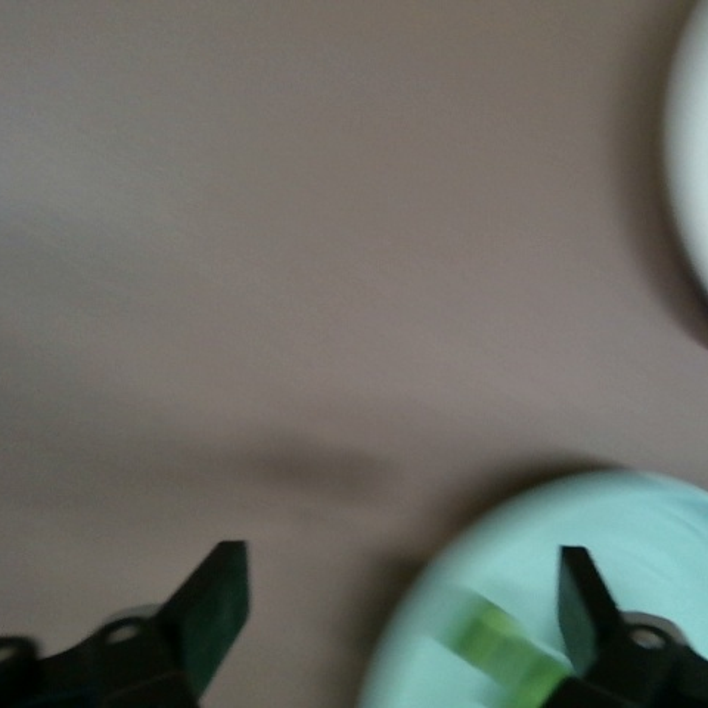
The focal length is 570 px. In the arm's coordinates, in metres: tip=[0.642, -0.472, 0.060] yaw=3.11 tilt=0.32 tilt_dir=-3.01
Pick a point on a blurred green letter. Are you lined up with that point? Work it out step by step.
Blurred green letter: pixel (496, 646)
Going straight down, the gripper lands at: (365, 517)
Gap right in the image ≈ 0.051 m
Gap up in the image ≈ -0.057 m
Image right, in the arm's axes = (cos(yaw), sin(yaw)) = (cos(3.11), sin(3.11)) = (-1.000, 0.032)
Image up, in the arm's axes = (-sin(yaw), cos(yaw)) = (-0.032, -1.000)
Move = gap right × image right + gap up × image up = 0.051 × (-1.000, 0.032) + (-0.057) × (-0.032, -1.000) = (-0.049, 0.059) m
Target = tip + move = (0.642, -0.472) + (-0.049, 0.059) = (0.593, -0.413) m
Distance to move = √((-0.049)² + 0.059²) = 0.077 m
Lined up (within 0.02 m)? 0.077 ≥ 0.02, so no
